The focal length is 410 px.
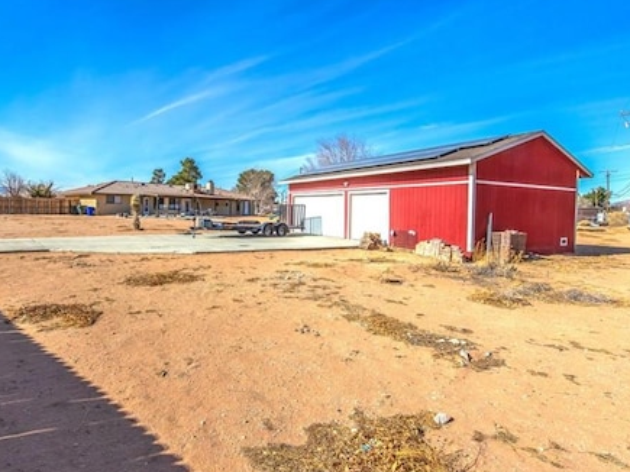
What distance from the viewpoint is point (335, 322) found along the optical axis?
20.1 ft

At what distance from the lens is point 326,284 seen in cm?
891

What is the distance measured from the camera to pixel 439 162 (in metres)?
15.4

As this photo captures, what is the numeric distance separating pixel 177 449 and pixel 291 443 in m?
0.82

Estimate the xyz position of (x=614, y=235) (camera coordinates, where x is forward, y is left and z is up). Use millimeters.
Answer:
(29917, -19609, 119)

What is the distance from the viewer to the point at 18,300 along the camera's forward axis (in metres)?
6.21

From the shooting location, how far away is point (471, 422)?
3535 millimetres

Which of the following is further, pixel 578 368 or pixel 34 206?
pixel 34 206

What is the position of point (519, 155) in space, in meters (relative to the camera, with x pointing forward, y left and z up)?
(16.21, -7.48, 3.03)

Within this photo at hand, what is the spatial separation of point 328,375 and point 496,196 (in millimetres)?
13145

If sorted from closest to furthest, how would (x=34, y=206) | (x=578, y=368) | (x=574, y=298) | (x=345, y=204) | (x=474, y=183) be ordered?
1. (x=578, y=368)
2. (x=574, y=298)
3. (x=474, y=183)
4. (x=345, y=204)
5. (x=34, y=206)

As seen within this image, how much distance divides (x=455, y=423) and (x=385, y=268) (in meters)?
8.09

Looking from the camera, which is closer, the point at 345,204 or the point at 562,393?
the point at 562,393

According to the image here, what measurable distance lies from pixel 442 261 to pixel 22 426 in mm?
12295

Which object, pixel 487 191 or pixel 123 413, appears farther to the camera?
pixel 487 191

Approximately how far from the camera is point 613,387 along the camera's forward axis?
4454 millimetres

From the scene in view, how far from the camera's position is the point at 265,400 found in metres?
3.65

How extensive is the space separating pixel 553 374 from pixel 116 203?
149 ft

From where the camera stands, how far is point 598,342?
5912 millimetres

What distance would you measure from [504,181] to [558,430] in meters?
13.7

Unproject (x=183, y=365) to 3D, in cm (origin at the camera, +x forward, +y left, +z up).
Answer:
(426, 143, -139)

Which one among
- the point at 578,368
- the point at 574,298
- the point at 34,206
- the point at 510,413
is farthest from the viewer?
the point at 34,206

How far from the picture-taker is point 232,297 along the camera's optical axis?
23.9ft
